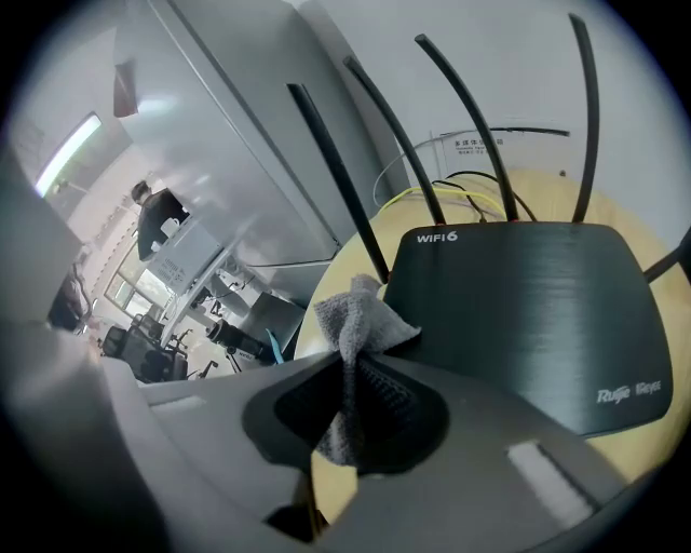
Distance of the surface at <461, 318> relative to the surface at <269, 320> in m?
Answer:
0.694 meters
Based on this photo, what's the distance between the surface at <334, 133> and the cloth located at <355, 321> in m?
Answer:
0.463 meters
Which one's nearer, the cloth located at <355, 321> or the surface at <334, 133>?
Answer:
the cloth located at <355, 321>
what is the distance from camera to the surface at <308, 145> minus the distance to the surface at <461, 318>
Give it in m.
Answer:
0.180 meters
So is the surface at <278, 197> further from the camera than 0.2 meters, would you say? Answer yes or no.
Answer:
yes
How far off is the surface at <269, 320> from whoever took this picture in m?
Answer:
0.632 meters
